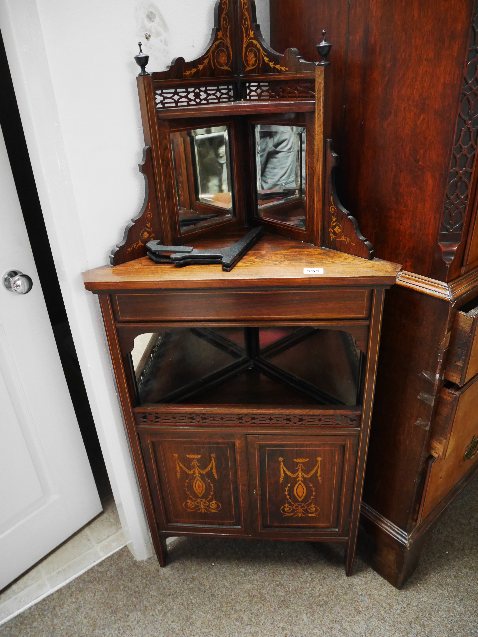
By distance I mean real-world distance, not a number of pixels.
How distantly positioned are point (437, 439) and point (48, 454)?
4.24ft

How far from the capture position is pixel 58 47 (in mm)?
1076

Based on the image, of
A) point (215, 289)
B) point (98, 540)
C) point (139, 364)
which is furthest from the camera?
point (98, 540)

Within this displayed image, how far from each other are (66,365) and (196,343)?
655 millimetres

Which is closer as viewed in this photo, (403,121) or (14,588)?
(403,121)

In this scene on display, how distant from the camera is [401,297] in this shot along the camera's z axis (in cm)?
127

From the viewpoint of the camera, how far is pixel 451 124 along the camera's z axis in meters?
1.05

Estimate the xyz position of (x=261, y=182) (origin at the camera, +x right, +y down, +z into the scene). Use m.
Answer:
(0.07, -0.41, 1.39)

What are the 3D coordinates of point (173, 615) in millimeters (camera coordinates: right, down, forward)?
(-213, 967, 1514)

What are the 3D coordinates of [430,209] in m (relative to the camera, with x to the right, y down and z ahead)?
(0.48, -0.27, 1.15)

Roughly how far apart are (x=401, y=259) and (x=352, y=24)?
614 millimetres

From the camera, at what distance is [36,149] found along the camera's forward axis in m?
1.12

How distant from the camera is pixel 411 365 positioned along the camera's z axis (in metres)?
1.32

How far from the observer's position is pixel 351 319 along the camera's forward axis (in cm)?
117

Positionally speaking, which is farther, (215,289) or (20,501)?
(20,501)

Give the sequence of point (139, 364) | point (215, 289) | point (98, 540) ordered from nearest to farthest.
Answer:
point (215, 289) → point (139, 364) → point (98, 540)

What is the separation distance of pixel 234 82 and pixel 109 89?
371 mm

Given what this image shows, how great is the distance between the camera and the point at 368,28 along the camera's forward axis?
1152 millimetres

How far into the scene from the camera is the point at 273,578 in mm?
1608

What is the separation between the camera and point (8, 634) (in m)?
1.48

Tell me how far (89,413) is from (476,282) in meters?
1.62

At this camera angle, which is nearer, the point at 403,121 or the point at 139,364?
the point at 403,121

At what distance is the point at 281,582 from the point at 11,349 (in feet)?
3.88
